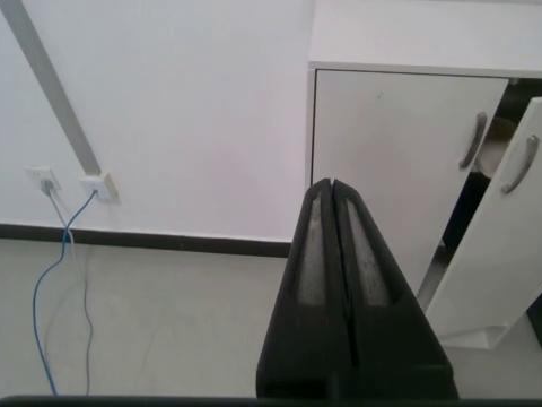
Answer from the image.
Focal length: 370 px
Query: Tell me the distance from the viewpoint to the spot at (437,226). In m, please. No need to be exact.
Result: The camera is 0.70 metres from the spot at (437,226).
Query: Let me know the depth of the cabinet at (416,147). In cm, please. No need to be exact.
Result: 57 centimetres or so.
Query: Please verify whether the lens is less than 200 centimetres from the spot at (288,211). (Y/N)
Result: Y
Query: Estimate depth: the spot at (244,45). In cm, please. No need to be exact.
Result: 81 centimetres or so.
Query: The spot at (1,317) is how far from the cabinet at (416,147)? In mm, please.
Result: Somewhere around 1318 millimetres.
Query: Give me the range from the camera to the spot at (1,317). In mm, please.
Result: Roughly 1218 millimetres.
